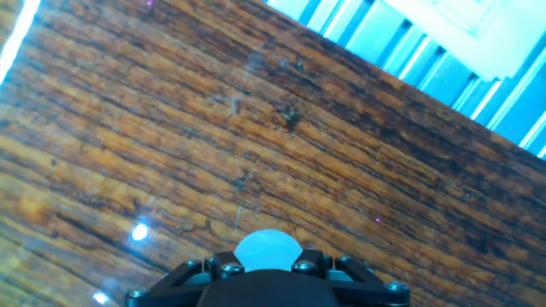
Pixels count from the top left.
(1) Taking 19 cm as the threshold, is the spot at pixel <438, 252> beyond it from the camera? Reply YES or NO.
Solution: YES
(2) From where this photo was taken, how far away is the spot at pixel <8, 161>? Tell me briefly.
Solution: Measured from the camera, the spot at pixel <8, 161> is 36.3 cm away.
(3) How far does the spot at pixel <138, 136> lie from the point of view of this shot? Tell me briefly.
Solution: In this image, the depth of the spot at pixel <138, 136> is roughly 36.1 cm.
(4) What's the depth to the spot at pixel <140, 38>? Tell me briefly.
Solution: Along the camera's viewing axis, the spot at pixel <140, 38> is 33.9 cm out.
(5) What distance separates the spot at pixel <155, 99> from the camera? Tell me briefly.
Solution: From the viewpoint of this photo, the spot at pixel <155, 99> is 35.2 cm away.
(6) What's the z-distance of the spot at pixel <408, 153> from the camera? Tell me briefly.
Solution: The camera is separated from the spot at pixel <408, 153> by 37.1 cm.
